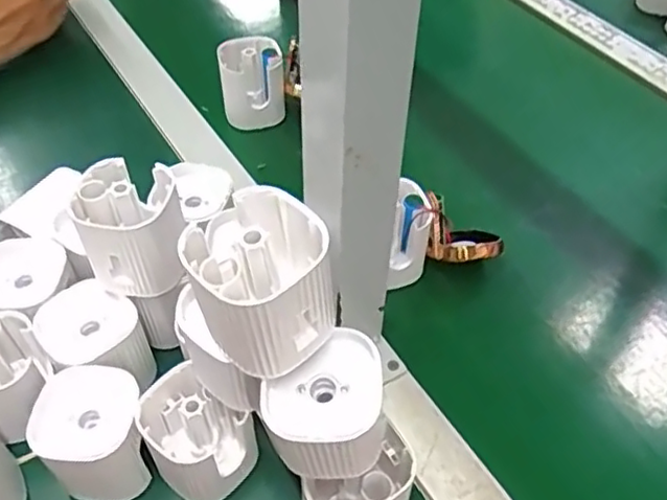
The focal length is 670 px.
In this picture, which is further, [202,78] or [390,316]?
[202,78]

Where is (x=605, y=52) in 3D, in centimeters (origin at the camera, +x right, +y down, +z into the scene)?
(28.4, -20.5, 70.0)

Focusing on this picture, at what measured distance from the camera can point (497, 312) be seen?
55.5 centimetres

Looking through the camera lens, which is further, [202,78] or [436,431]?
[202,78]

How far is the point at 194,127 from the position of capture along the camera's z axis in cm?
85.2

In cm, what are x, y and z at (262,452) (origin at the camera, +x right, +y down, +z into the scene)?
(-4.3, 12.3, 40.7)

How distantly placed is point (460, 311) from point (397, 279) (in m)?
0.091

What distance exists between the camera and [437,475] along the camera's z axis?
0.402m

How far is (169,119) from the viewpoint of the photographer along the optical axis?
83.6 cm

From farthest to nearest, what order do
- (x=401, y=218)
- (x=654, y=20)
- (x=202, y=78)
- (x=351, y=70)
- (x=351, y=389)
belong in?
1. (x=202, y=78)
2. (x=654, y=20)
3. (x=401, y=218)
4. (x=351, y=389)
5. (x=351, y=70)

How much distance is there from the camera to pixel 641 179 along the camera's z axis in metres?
0.629

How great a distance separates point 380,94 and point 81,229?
17.8cm

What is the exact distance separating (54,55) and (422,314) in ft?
1.475

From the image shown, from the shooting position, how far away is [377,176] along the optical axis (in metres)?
0.338

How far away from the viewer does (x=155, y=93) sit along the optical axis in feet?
2.645

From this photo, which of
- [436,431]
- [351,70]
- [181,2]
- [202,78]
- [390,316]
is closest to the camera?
[351,70]

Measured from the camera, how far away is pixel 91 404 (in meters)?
0.372

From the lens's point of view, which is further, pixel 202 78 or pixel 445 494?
pixel 202 78

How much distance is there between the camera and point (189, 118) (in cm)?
84.2

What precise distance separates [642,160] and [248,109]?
0.373 metres

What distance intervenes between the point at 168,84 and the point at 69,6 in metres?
0.156

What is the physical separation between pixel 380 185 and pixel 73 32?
0.481 m

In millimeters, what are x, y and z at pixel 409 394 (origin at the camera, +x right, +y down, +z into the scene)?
(49, 94, 438)
